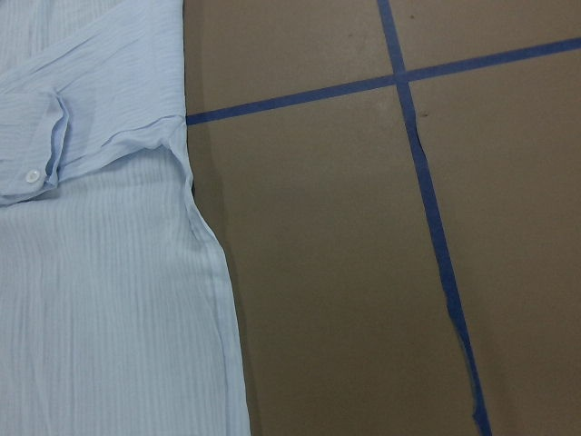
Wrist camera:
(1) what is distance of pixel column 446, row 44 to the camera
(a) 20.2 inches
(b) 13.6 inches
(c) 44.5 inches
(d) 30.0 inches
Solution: b
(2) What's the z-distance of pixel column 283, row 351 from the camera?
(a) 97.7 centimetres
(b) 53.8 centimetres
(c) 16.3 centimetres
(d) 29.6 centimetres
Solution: d
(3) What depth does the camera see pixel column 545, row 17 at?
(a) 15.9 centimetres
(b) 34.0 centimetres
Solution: b
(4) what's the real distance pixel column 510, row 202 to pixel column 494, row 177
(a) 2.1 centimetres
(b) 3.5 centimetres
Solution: a
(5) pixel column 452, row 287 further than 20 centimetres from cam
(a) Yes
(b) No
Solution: a
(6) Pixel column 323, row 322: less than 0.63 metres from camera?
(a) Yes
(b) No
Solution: a
